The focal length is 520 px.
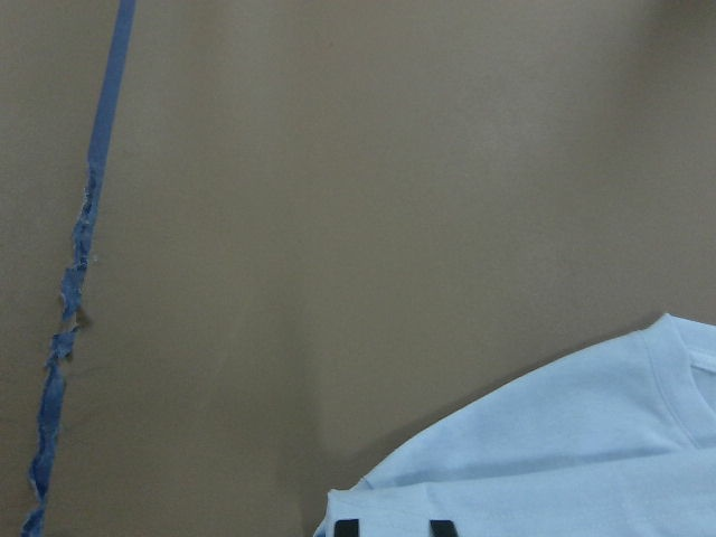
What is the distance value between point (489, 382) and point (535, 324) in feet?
0.122

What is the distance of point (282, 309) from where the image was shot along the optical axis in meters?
0.249

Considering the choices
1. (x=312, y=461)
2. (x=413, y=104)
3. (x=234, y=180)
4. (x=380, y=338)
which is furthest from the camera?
(x=413, y=104)

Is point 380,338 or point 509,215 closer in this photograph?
point 380,338

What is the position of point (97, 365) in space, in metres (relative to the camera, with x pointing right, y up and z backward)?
(-0.117, -0.042, -0.234)

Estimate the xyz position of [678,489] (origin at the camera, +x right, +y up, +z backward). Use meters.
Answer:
(0.140, -0.096, -0.227)

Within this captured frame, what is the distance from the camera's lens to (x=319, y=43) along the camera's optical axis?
30.7 cm

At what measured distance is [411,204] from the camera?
0.273 meters

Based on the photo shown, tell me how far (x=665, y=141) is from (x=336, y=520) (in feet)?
0.877

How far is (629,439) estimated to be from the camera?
0.770 feet

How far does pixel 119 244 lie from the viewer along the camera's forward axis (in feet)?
0.841

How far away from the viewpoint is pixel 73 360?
0.770 ft

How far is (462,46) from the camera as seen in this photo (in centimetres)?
31.2

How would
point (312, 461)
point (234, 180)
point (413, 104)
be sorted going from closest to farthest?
point (312, 461) → point (234, 180) → point (413, 104)

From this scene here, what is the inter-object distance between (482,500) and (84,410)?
0.578ft

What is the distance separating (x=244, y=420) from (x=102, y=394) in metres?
0.064

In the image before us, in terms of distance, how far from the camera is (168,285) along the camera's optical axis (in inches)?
9.83

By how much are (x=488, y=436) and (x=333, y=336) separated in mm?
83

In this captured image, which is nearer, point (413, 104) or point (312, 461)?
point (312, 461)

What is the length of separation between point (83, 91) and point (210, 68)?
0.070m

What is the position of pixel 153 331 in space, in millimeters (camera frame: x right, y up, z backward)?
(-95, -28, -241)

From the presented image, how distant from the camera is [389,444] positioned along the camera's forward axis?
0.230m

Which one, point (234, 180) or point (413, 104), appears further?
point (413, 104)
